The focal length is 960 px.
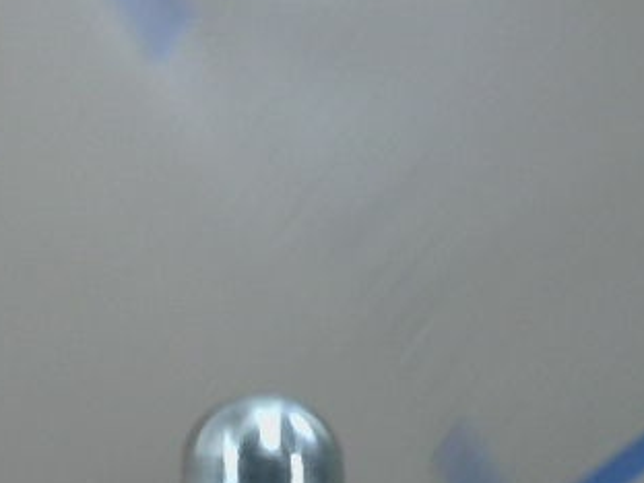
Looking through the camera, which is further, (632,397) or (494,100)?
(494,100)

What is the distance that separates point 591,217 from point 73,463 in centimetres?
19.5

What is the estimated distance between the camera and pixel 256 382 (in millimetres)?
312

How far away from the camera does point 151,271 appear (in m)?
0.318

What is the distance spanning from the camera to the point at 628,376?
1.080 feet

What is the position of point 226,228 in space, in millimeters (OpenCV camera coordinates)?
(-33, -5, 328)

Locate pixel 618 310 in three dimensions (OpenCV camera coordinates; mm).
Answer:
(99, 24, 337)

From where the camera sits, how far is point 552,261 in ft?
1.116

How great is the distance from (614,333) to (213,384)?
0.135 meters

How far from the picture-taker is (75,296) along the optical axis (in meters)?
0.311

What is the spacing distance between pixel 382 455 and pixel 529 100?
0.138 m

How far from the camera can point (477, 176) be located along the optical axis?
0.348 meters

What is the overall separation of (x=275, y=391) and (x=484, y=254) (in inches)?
3.37

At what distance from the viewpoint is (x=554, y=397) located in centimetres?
32.3

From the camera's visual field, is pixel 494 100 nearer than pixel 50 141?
No

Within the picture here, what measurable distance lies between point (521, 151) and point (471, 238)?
3.9 centimetres

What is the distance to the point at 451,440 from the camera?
1.026ft

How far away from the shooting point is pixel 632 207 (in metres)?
0.352

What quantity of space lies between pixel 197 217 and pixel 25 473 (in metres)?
0.103

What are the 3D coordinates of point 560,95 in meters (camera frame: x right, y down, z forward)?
(0.083, -0.051, 0.359)
